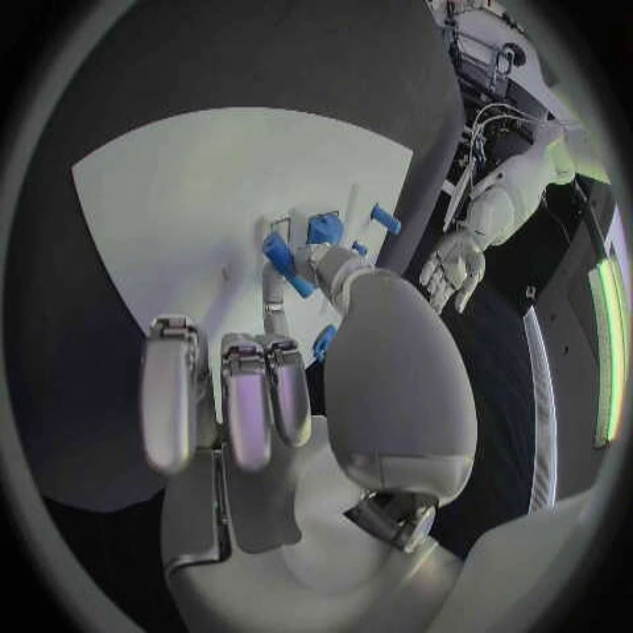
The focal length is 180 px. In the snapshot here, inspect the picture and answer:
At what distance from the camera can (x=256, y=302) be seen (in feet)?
0.59

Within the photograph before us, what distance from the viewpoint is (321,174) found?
0.487ft

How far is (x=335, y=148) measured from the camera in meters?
0.14

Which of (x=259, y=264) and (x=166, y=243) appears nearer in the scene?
(x=166, y=243)

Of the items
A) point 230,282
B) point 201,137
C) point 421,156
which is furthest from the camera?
point 421,156

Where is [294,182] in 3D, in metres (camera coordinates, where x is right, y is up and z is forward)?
(-0.014, 0.090, 0.136)

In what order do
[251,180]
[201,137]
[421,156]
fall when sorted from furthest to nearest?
[421,156] → [251,180] → [201,137]

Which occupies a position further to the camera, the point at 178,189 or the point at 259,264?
the point at 259,264

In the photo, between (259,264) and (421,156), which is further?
(421,156)

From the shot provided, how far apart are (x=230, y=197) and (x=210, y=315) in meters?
0.08

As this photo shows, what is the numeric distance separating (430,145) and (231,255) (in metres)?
0.43

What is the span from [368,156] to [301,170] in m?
0.10

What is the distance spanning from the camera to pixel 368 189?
8.08 inches

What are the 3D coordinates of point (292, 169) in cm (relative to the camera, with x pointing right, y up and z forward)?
(-1.6, 9.5, 12.7)

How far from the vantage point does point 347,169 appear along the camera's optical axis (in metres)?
0.17

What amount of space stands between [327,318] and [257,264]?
0.679ft

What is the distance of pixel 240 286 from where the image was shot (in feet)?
0.51

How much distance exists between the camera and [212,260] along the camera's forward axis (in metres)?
0.12

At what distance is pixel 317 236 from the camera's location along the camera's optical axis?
14.7 cm

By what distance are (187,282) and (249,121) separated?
10.1 cm

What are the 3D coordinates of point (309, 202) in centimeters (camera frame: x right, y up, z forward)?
(-0.2, 8.6, 15.8)

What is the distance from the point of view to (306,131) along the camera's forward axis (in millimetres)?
115
